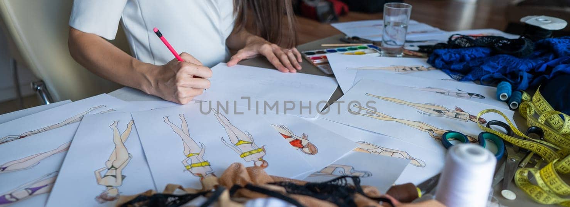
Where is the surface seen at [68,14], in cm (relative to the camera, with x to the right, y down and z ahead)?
(-63, -26, 105)

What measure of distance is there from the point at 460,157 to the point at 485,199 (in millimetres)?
80

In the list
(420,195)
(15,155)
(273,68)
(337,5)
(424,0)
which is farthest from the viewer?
(424,0)

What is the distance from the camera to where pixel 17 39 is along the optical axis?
3.33 feet

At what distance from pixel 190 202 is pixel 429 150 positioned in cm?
42

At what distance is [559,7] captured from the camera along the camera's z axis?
249 cm

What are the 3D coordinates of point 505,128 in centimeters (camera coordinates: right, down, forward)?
(41, 5, 67)

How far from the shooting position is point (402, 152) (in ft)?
2.03

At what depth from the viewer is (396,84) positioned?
882 mm

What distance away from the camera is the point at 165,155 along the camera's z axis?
0.60 metres

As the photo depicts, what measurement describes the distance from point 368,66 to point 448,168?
0.62m

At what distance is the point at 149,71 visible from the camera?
31.2 inches

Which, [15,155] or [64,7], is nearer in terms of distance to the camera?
[15,155]

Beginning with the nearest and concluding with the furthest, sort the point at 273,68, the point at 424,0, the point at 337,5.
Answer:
the point at 273,68 < the point at 337,5 < the point at 424,0

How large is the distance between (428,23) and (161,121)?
135 inches

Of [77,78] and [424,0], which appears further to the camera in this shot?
[424,0]

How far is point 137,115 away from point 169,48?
0.54ft

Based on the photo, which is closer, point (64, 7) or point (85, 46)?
point (85, 46)

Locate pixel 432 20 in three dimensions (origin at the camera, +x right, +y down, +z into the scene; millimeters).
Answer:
(1550, -876, 3759)

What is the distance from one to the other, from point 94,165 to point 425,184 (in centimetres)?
52

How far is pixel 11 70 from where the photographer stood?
2.13 metres

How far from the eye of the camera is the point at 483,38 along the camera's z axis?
1002mm

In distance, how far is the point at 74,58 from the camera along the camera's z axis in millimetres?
903
